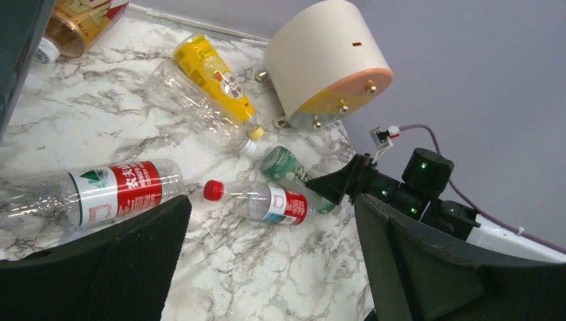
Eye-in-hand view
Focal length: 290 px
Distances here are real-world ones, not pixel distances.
Query: Compute the norm of the vector from the point at <338, 212> to the point at <406, 154>.
Result: About 0.297 m
Query: From the camera's point of view, is the point at <35, 45> or the point at <549, 168> farther away?
Result: The point at <549, 168>
Query: Checking: how far is the point at <213, 194> from my camera right now?
Result: About 0.442 m
Query: Next, the distance between the point at <549, 168> and the point at <460, 77>.
Result: About 0.288 m
Query: From the camera, how far is the point at <460, 77>?
Result: About 0.735 m
